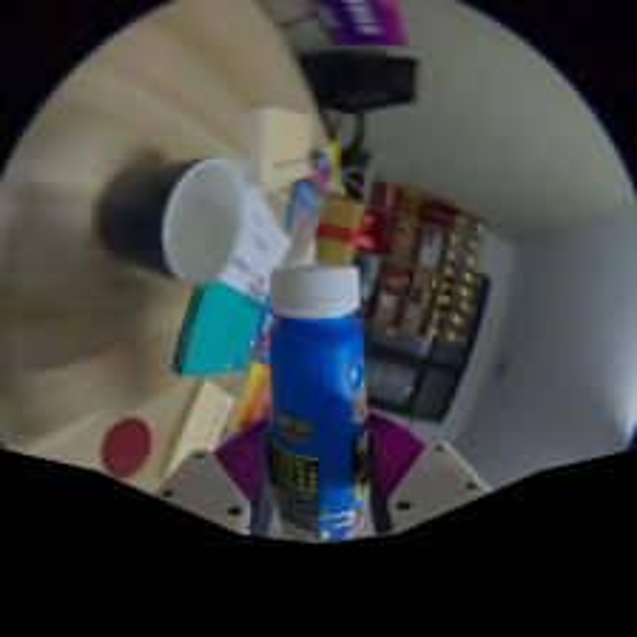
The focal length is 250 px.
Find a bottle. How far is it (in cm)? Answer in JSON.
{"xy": [314, 399], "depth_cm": 10.2}
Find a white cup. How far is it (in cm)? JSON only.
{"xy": [194, 214], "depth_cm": 12.2}
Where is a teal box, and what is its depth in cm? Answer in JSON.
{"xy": [217, 331], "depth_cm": 32.5}
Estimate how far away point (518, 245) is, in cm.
267.2
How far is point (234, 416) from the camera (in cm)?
45.2
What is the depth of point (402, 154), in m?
2.015
